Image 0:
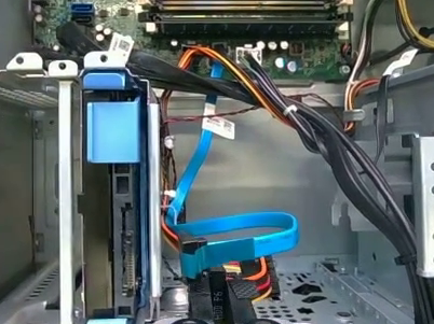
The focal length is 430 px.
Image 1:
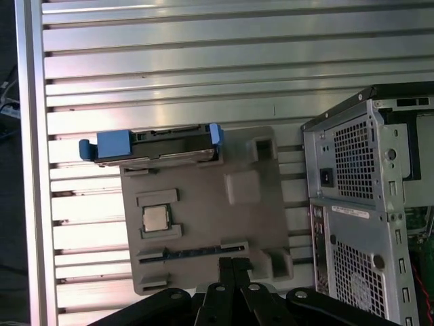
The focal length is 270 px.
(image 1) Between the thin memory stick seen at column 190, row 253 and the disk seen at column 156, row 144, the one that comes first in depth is the disk.
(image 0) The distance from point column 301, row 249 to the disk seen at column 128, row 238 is 7.8in.
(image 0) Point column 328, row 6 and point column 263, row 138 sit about 4.4in from each other.
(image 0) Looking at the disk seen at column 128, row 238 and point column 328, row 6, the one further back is point column 328, row 6.
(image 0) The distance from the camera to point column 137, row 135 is 7.2in.
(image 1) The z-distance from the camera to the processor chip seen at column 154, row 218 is 14.0in.
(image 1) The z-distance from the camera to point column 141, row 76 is 15.0in.
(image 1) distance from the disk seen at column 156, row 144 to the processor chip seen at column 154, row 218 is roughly 6.4in
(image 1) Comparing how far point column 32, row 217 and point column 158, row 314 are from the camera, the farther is point column 32, row 217.
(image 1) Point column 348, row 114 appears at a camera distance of 10.5in.
